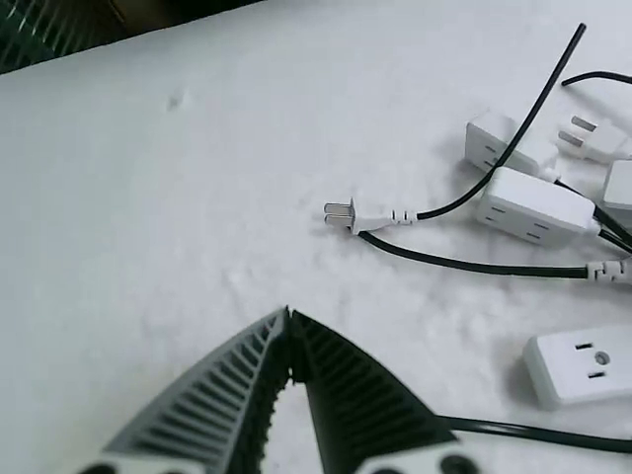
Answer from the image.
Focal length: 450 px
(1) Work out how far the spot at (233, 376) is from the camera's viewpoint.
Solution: Maybe 0.10 m.
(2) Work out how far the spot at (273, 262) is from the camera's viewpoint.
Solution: Maybe 0.24 m.
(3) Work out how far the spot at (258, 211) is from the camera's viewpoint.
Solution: Maybe 0.26 m.
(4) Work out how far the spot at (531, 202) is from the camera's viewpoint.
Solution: Maybe 0.20 m.
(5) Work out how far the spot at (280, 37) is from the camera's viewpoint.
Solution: Maybe 0.33 m.
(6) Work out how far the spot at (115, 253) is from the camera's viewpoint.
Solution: Maybe 0.27 m.
